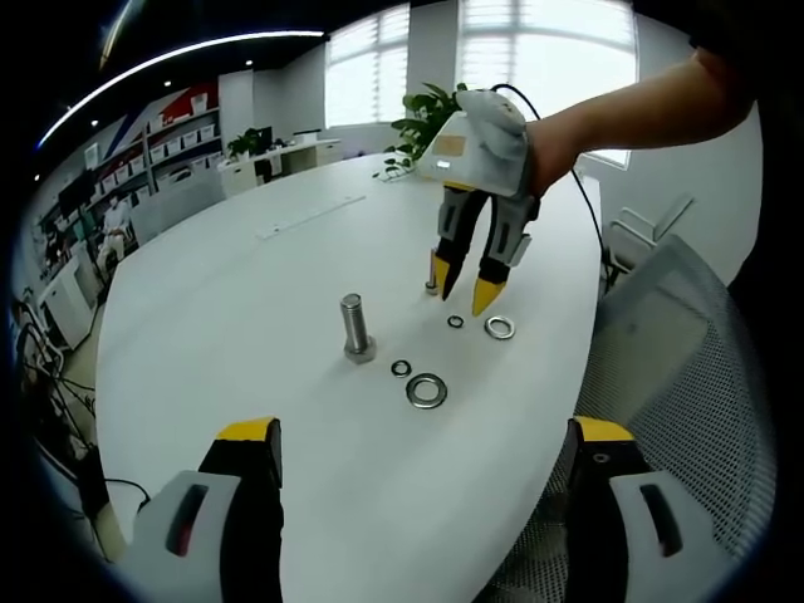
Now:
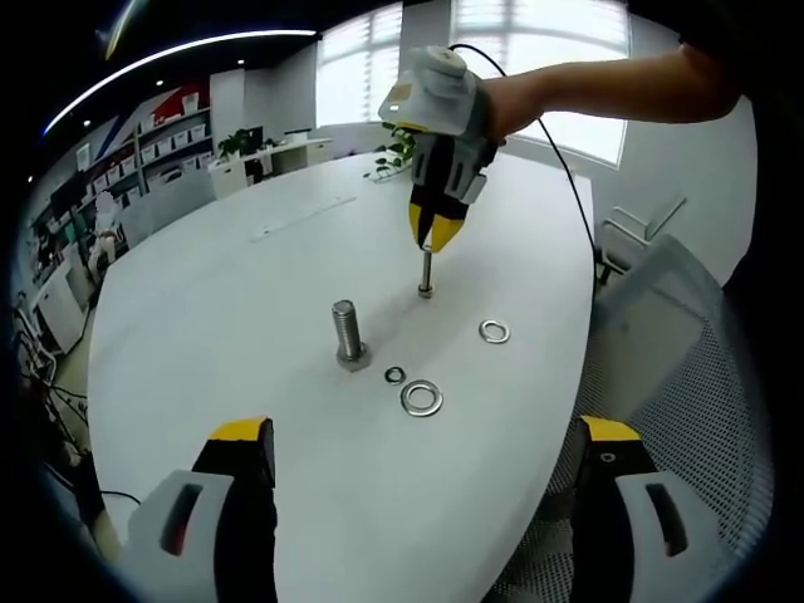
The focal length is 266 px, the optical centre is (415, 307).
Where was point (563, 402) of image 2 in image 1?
[567, 401]
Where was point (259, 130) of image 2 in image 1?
[268, 130]
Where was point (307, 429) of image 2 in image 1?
[312, 420]
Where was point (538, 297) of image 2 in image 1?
[544, 295]
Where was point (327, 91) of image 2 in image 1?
[336, 91]
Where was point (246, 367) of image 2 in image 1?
[254, 360]
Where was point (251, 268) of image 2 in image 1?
[261, 264]
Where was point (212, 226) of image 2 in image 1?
[222, 224]
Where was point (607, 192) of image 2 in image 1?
[615, 193]
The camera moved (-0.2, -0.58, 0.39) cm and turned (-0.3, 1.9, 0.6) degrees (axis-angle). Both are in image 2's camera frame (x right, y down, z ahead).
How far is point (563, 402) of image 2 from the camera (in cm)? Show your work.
Same point in image 1: (567, 401)
Lens distortion: too large to triangulate
Depth by eye ≈ 21.7 cm
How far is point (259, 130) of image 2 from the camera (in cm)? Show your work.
Same point in image 1: (268, 130)
Lens distortion: too large to triangulate
Depth by eye ≈ 195.7 cm
